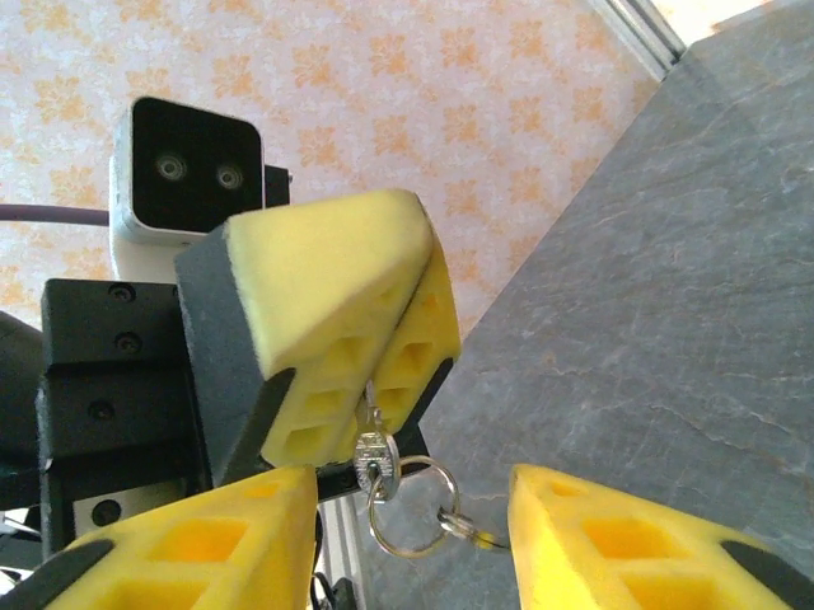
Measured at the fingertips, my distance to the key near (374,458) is 28 mm.
